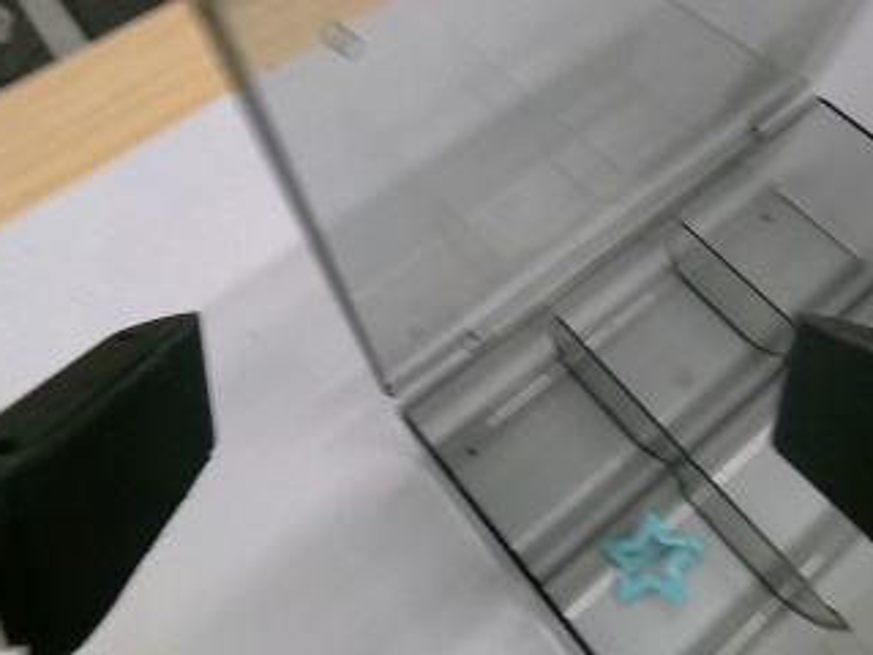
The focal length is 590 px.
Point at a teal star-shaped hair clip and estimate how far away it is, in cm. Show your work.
Pixel: (650, 555)
Edge pixels: (609, 558), (697, 558)
Size in the image = 697 − 609 = 88 px
True size ≈ 2.8 cm
Depth = focal length × true size / size in the image = 590 × 2.8 / 88 = 18.8 cm
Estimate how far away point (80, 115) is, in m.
0.295
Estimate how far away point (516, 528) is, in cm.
19.5
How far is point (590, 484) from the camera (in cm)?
20.0
